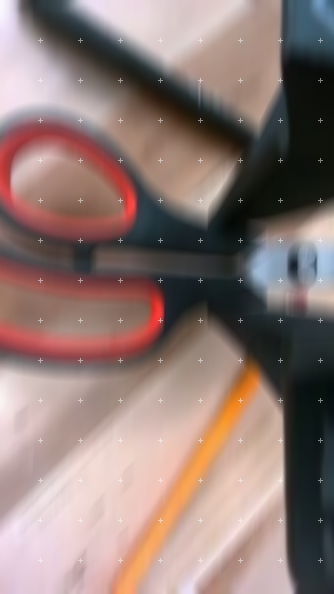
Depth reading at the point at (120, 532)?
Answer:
4.9 in
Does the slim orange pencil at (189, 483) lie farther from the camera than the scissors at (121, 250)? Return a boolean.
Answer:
True
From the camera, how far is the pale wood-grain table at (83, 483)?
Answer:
4.7 in
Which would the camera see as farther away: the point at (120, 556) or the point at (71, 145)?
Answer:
The point at (120, 556)
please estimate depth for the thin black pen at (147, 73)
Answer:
4.3 in
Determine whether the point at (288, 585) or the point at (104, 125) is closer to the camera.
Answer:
The point at (104, 125)
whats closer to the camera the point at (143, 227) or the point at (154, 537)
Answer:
The point at (143, 227)
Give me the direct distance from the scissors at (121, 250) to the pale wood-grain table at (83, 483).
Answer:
3.8 in
